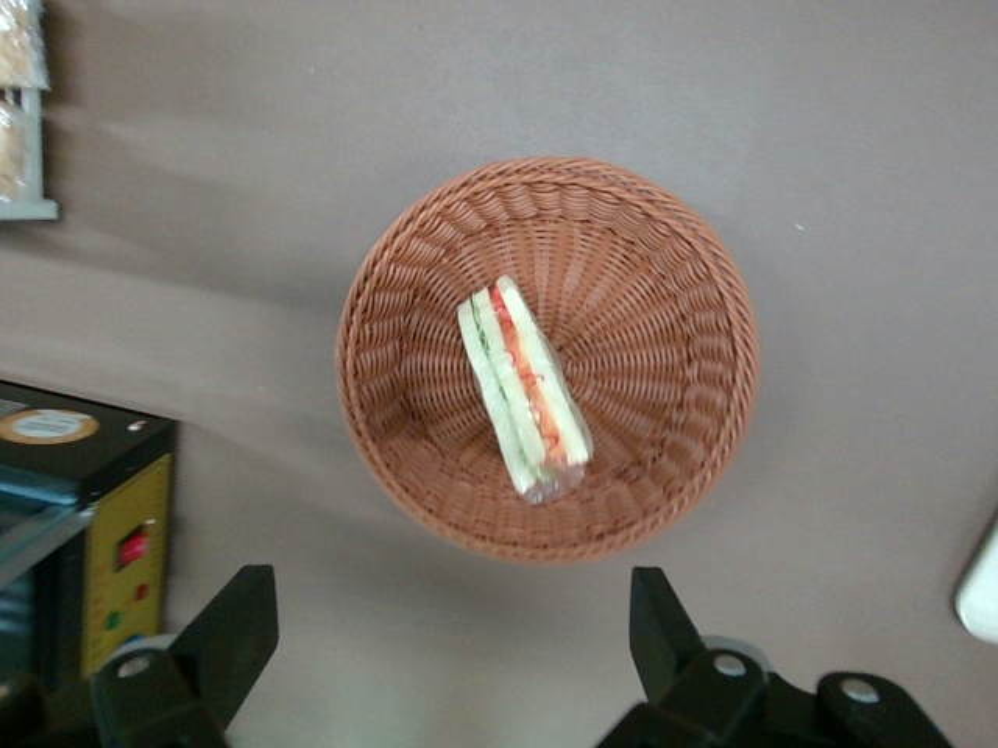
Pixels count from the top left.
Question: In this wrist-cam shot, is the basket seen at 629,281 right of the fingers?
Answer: yes

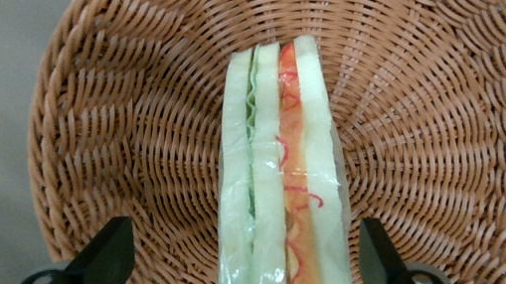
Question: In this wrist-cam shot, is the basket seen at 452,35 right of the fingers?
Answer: yes

